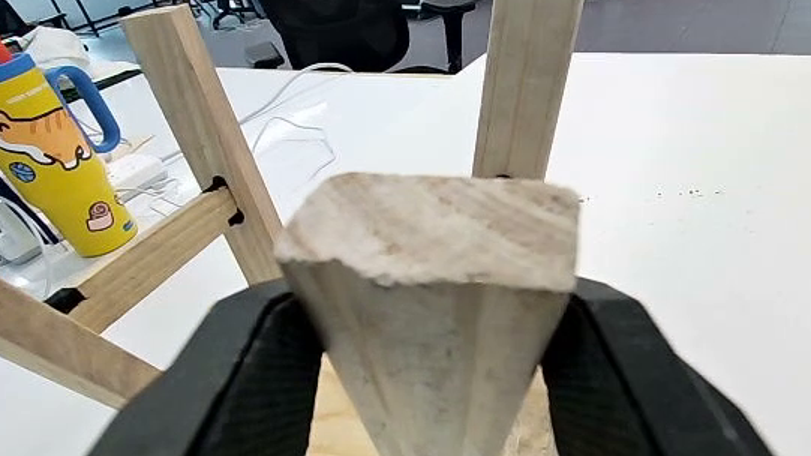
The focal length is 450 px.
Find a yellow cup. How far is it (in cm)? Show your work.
Location: (42, 152)
Endpoints: (3, 174), (99, 96)
Size in pixels = √((99 - 3)² + (174 - 96)²) = 124 px
Actual size ≈ 13.6 cm
Distance from the camera = focal length · actual size / size in pixels = 450 · 13.6 / 124 = 49.4 cm
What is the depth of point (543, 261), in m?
0.07
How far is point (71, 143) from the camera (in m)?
0.47
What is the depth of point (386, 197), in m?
0.07
